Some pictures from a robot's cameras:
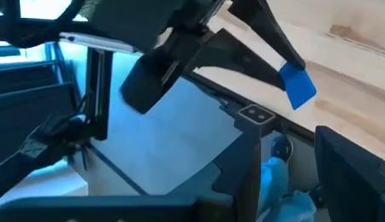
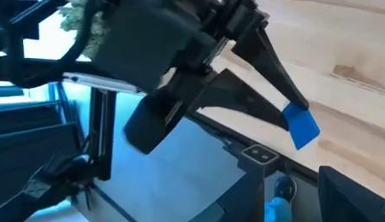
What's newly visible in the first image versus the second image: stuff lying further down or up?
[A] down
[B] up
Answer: [A] down
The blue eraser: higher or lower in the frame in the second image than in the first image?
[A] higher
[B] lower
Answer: [B] lower
